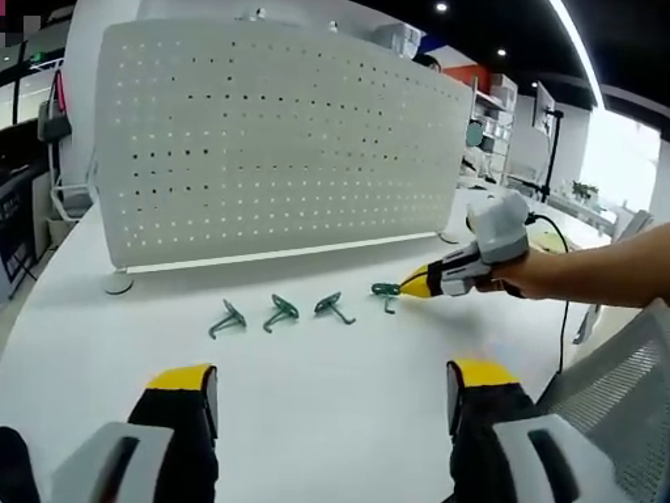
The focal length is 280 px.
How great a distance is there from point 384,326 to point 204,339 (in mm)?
217

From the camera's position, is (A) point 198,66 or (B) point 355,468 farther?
(A) point 198,66

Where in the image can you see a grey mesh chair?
[635, 388]

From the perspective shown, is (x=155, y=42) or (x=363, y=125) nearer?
(x=155, y=42)

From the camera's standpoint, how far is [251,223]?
41.6cm

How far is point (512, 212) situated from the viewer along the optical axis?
251 millimetres

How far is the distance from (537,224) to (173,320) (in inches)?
48.06

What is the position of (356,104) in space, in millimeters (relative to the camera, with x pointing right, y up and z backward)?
(36, 238, -403)

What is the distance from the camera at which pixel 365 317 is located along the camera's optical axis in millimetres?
352

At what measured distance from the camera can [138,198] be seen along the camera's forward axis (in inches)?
12.17

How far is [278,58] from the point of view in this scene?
31.2cm

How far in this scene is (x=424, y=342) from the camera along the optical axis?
0.317m

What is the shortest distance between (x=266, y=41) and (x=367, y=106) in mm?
198

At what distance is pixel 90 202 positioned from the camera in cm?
117.8

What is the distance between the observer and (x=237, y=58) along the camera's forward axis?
0.288 m

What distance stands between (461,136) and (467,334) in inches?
17.69

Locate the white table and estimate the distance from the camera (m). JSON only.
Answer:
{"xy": [321, 401], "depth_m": 0.232}

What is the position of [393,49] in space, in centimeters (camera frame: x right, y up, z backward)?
(58.5, 195.1, -212.1)

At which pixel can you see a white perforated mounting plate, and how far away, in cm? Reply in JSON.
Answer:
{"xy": [274, 151], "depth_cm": 38.0}

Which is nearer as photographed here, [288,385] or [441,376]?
[288,385]
